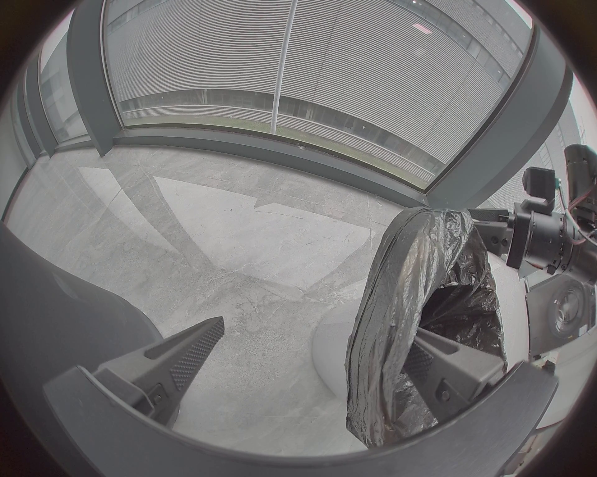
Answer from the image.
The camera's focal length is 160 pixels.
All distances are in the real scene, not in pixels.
I want to know how far pixel (203, 141) is from pixel (355, 115).
487mm
Pick the nearer of pixel (163, 295) and pixel (357, 99).
pixel (163, 295)
Give the 3D distance separating pixel (317, 170) and pixel (269, 358).
501mm
depth check: pixel (269, 358) beyond pixel (203, 141)? Answer yes or no.
no
Find the distance between pixel (300, 266) and the camera.
341mm
distance camera pixel (355, 115)
384mm
Looking at this photo, what's the depth of pixel (317, 170)?
479mm
